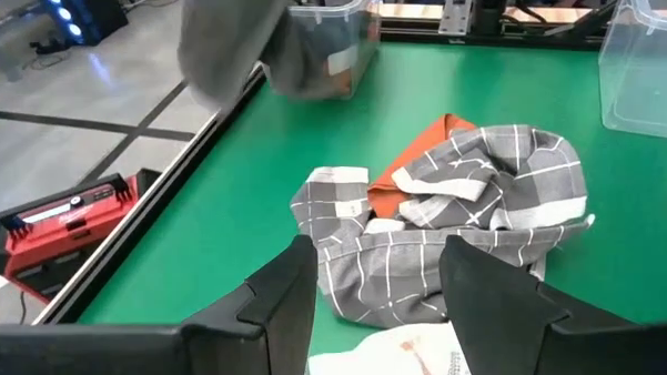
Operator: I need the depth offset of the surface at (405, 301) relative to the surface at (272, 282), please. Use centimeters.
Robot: approx. 21.6 centimetres
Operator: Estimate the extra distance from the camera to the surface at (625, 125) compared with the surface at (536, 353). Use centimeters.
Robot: approx. 39.9 centimetres
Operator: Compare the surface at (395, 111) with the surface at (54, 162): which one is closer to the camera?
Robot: the surface at (395, 111)
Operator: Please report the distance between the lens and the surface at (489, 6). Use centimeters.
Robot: approx. 63.3 centimetres
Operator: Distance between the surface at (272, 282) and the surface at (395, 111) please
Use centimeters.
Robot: approx. 50.7 centimetres
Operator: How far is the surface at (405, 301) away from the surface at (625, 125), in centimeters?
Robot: approx. 40.6 centimetres
